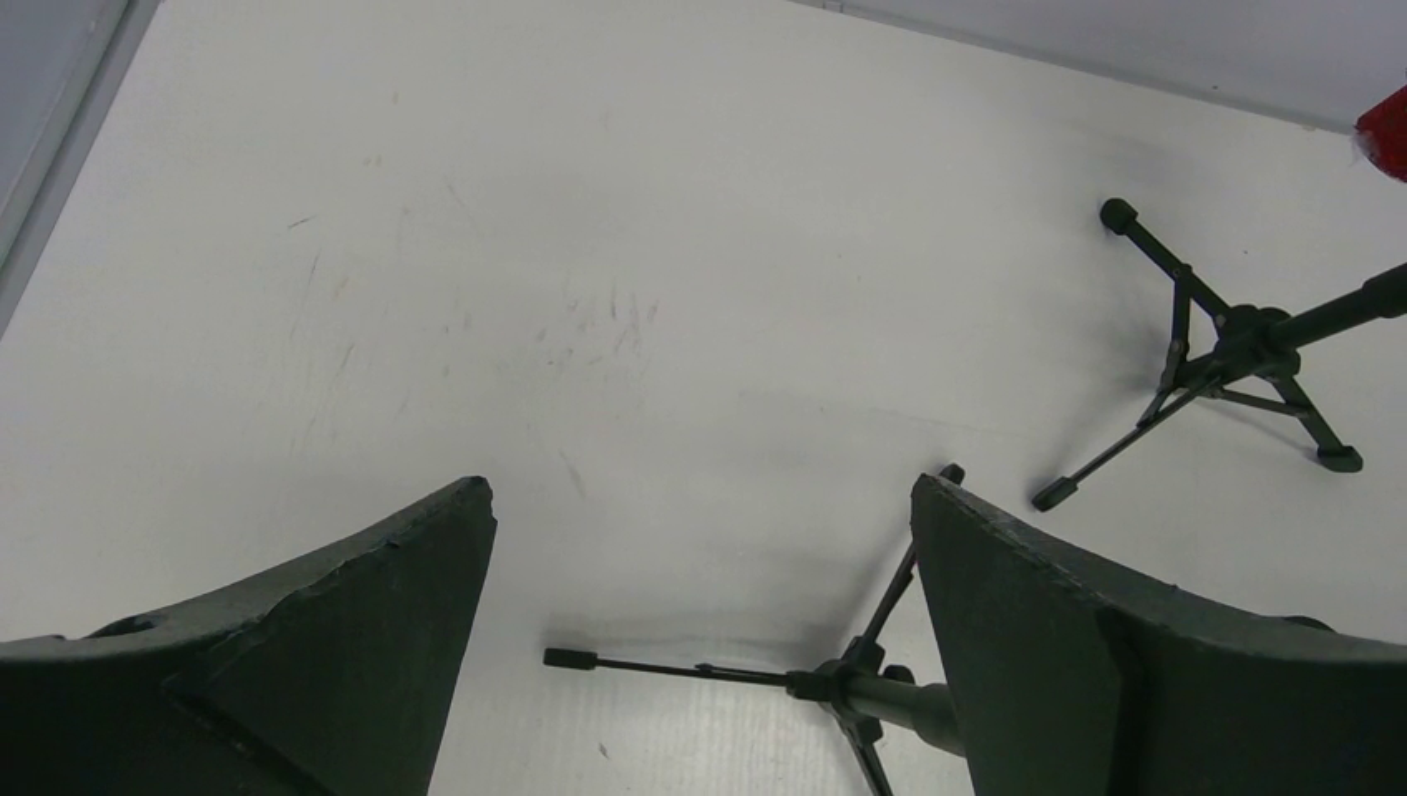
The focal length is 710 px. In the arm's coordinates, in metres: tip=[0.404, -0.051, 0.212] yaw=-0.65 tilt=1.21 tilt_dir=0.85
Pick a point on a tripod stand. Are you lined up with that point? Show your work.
Tripod stand: at (1263, 335)
Where the gripper would land if lowered straight down: (642, 579)
Gap right in the image ≈ 0.281 m
Gap up in the image ≈ 0.107 m
Image right, in the arm's axes = (cos(yaw), sin(yaw)) = (cos(-0.65), sin(-0.65)) = (0.796, -0.605)
Image up, in the arm's axes = (-sin(yaw), cos(yaw)) = (0.605, 0.796)
Move = gap right × image right + gap up × image up = 0.281 × (0.796, -0.605) + 0.107 × (0.605, 0.796) = (0.288, -0.085) m
Target = tip + move = (0.404, -0.051) + (0.288, -0.085) = (0.692, -0.136) m
Distance to move = √(0.288² + (-0.085)²) = 0.300 m
Lined up (within 0.02 m)? 0.300 ≥ 0.02, so no
